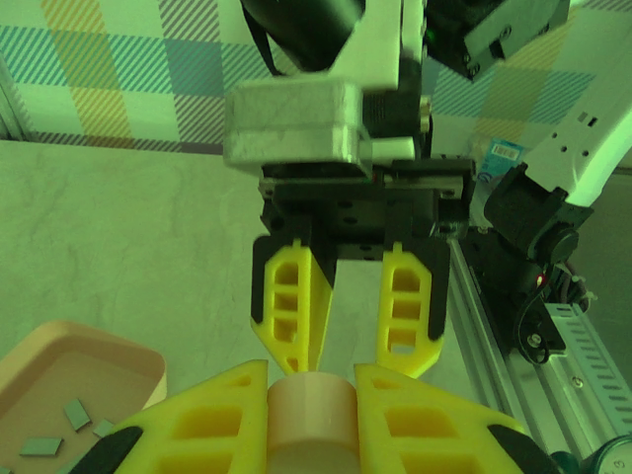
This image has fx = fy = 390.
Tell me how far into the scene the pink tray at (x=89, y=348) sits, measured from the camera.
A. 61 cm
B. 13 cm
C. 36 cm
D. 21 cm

C

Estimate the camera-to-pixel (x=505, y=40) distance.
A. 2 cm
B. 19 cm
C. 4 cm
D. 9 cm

B

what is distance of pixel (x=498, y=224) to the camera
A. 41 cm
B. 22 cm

A

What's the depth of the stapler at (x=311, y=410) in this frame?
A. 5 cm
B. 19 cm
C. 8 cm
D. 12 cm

C

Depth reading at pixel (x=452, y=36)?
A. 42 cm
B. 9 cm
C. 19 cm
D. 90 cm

C

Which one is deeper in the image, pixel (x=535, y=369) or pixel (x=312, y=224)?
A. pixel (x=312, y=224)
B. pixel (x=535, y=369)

B

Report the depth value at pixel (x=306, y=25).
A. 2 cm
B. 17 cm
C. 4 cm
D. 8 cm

B

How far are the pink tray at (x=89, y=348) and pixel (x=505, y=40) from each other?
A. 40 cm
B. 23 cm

A

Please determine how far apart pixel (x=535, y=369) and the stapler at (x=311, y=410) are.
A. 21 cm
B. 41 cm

B

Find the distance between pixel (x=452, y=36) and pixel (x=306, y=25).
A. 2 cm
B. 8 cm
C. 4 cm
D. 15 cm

B

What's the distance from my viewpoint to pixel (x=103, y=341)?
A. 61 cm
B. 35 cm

B

